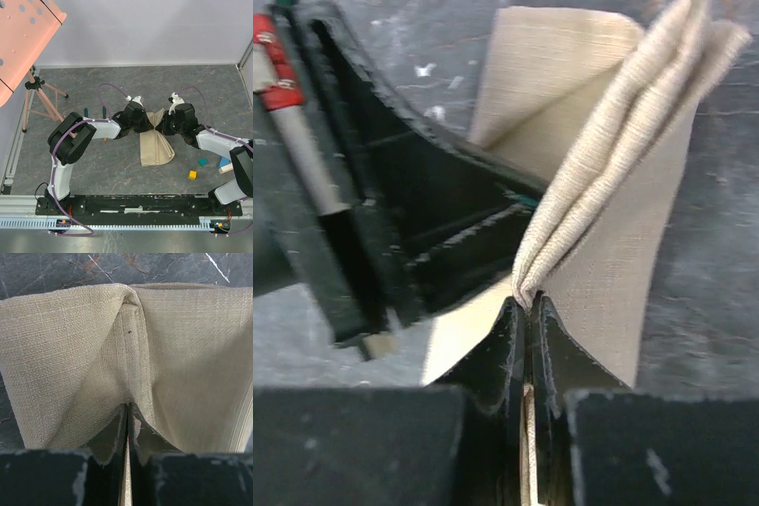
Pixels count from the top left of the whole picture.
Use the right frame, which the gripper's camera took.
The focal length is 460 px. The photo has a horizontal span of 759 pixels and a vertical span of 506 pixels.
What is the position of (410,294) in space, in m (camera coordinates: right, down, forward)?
(-0.031, 0.013, 0.149)

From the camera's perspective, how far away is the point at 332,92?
122 mm

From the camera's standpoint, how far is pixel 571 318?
0.164 metres

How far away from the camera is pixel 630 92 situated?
0.139 m

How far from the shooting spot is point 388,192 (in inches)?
5.61

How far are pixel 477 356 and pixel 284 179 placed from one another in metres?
0.067

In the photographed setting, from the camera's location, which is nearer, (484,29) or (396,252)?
(396,252)

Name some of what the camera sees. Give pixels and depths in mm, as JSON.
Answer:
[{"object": "bunched cloth", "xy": [618, 137], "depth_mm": 143}]

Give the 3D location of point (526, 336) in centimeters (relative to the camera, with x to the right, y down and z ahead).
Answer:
(0.5, 2.0, 10.8)

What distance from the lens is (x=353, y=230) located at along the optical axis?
0.445 feet

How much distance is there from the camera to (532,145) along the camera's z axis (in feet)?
0.647

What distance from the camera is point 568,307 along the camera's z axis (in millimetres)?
163

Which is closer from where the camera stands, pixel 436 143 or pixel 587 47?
pixel 436 143

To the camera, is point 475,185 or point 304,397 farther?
point 475,185

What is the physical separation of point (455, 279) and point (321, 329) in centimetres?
16.8

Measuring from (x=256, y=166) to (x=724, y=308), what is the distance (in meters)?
0.162

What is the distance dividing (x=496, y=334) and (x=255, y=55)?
0.273ft

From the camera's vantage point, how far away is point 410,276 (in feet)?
0.485
